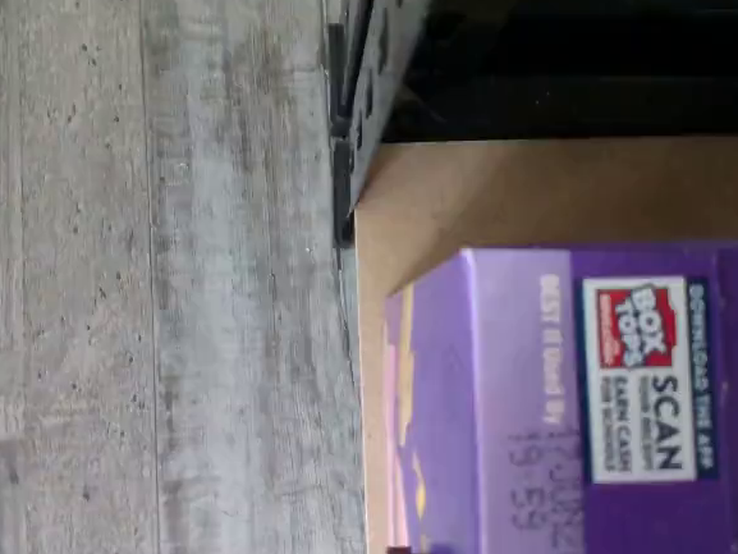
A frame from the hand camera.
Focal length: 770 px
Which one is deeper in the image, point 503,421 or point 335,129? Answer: point 335,129
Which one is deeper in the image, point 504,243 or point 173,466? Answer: point 173,466
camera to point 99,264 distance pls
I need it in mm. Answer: 357 mm
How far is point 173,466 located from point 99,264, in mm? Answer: 98 mm
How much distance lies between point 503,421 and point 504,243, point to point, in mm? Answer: 202 mm
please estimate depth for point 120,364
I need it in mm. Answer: 353 mm
